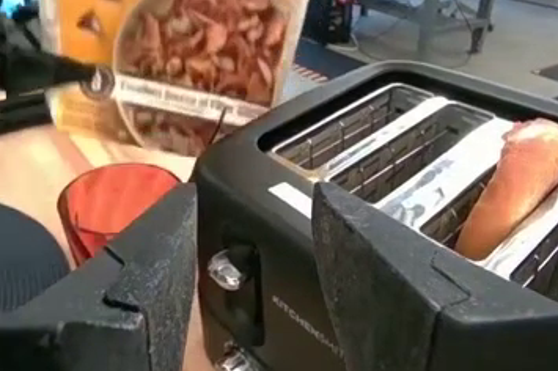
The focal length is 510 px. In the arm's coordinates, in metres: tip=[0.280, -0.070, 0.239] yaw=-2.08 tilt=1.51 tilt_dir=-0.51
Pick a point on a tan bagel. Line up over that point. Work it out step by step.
Tan bagel: at (519, 183)
Spot straight below the gripper: below the image
Offset right in the image ≈ 0.140 m
Offset up in the image ≈ 0.127 m
Image right, in the arm's axes = (cos(yaw), sin(yaw)) = (cos(-2.08), sin(-2.08)) = (-0.487, -0.873)
Image up, in the arm's axes = (-sin(yaw), cos(yaw)) = (0.873, -0.487)
Move = offset right * image right + offset up * image up = 0.140 * (-0.487, -0.873) + 0.127 * (0.873, -0.487) = (0.043, -0.184) m
Target = tip + move = (0.280, -0.070) + (0.043, -0.184) = (0.323, -0.254) m
Length of the move = sqrt(0.043^2 + (-0.184)^2) = 0.189 m
Already lined up (within 0.02 m)? 0.189 >= 0.02, so no
